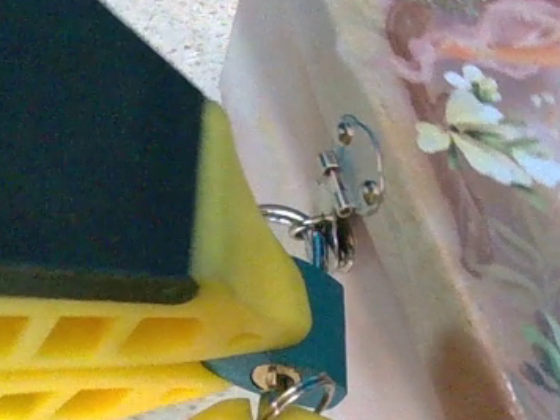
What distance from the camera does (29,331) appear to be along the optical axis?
6.3cm

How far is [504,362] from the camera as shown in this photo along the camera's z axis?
9.4 centimetres

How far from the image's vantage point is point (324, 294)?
0.366ft

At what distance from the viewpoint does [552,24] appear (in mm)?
164

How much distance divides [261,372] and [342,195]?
0.04 m

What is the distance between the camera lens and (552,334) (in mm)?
100

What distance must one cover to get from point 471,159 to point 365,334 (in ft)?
0.14

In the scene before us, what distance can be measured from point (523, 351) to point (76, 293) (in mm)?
70

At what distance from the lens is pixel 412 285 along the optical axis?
0.11 meters

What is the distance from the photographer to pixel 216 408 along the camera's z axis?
8.8cm

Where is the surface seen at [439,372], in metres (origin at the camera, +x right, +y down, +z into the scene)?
(0.027, 0.027, 0.104)

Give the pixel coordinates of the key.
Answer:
[280, 395]

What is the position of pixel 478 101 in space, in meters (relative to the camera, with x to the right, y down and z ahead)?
(0.043, -0.023, 0.134)

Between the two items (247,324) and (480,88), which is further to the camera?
(480,88)

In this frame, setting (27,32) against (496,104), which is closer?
(27,32)

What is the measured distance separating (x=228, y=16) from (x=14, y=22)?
27.8cm

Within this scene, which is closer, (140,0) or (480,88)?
(480,88)

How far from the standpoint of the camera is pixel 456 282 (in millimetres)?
102
